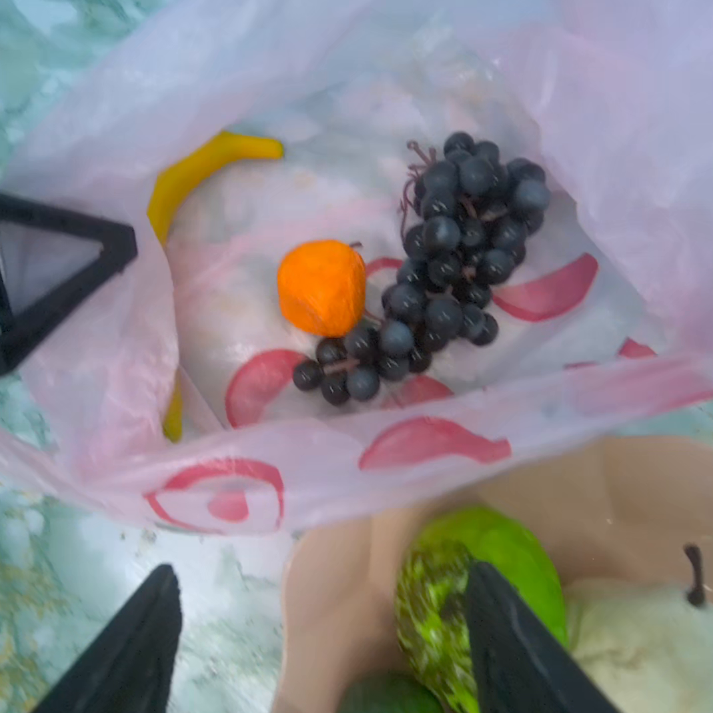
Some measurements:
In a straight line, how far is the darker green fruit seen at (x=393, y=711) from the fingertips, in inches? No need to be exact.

5 inches

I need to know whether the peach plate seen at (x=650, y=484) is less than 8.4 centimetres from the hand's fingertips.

No

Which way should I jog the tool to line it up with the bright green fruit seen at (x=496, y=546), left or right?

Right

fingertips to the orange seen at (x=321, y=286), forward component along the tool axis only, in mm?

152 millimetres

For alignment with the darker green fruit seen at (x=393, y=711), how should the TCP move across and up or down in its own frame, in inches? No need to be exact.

Right: 1 inch, down: 5 inches

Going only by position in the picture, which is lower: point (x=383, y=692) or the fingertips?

Point (x=383, y=692)

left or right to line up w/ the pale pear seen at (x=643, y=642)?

Right

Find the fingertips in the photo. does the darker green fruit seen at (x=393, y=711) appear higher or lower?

Lower

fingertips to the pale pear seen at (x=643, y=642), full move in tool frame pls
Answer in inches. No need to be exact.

Right: 5 inches, then down: 3 inches, then forward: 2 inches

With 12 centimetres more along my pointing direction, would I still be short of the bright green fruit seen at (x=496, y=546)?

No

